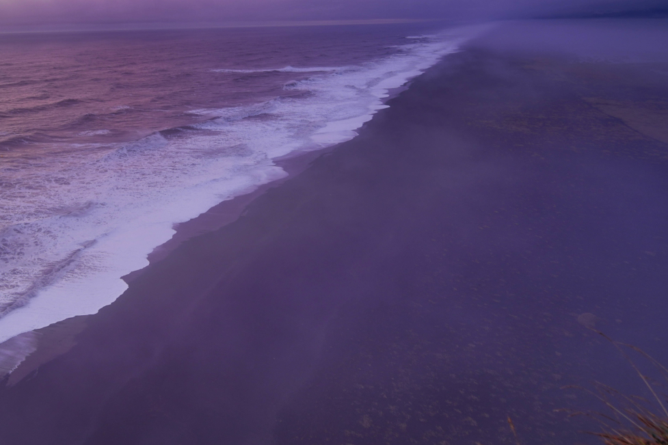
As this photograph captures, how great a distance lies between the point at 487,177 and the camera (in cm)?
1694

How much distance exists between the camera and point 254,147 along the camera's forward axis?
20.0 meters

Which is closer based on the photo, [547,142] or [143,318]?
[143,318]

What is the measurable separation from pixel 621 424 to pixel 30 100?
1332 inches

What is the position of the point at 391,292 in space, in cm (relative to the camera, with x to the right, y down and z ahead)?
(87, 121, 1033)

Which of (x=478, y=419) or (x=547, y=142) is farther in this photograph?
(x=547, y=142)

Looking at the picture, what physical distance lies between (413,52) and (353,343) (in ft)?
195

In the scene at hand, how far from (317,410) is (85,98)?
30.3 m

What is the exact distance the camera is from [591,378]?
863 centimetres

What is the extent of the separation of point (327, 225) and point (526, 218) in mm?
4736

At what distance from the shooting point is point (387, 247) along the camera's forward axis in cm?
1208

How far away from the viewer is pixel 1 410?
21.4ft

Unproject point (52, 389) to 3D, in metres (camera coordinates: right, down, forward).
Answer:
(-4.24, 2.52, 7.03)

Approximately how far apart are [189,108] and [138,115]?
3406mm

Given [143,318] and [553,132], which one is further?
[553,132]

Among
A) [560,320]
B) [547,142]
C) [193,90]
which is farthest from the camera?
[193,90]

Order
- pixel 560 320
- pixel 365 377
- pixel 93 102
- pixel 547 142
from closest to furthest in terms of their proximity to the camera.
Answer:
pixel 365 377, pixel 560 320, pixel 547 142, pixel 93 102

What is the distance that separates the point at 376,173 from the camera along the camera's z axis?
17.0m

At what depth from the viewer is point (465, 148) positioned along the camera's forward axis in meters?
20.0

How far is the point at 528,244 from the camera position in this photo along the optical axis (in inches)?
492

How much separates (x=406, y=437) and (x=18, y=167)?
15.7 m

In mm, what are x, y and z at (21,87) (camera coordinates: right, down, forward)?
(-25757, -10988, 34522)

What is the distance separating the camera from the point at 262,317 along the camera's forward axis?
9.30m
